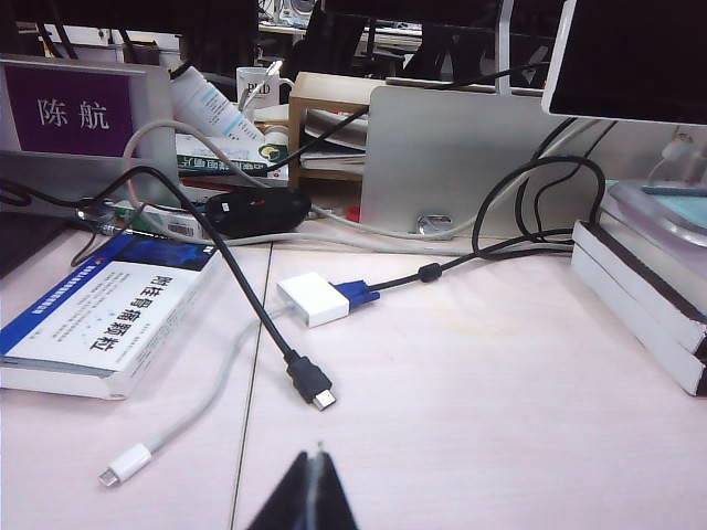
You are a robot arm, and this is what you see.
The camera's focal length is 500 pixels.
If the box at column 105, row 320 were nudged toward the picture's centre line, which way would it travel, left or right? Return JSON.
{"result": "right"}
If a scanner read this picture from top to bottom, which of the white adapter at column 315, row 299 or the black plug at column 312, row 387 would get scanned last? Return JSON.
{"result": "the black plug"}
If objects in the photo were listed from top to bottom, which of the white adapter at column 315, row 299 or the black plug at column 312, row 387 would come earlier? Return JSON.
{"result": "the white adapter"}
